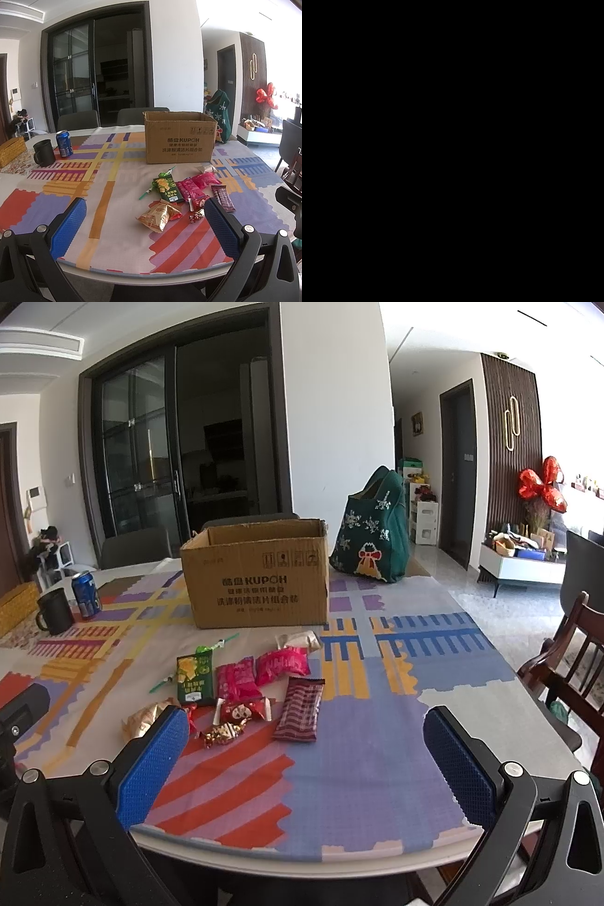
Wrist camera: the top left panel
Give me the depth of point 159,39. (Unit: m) That's 1.256 m.
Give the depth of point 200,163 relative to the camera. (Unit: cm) Maybe 47.2 cm.
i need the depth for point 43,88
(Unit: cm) Close to 144.0 cm.
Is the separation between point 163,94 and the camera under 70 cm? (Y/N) N
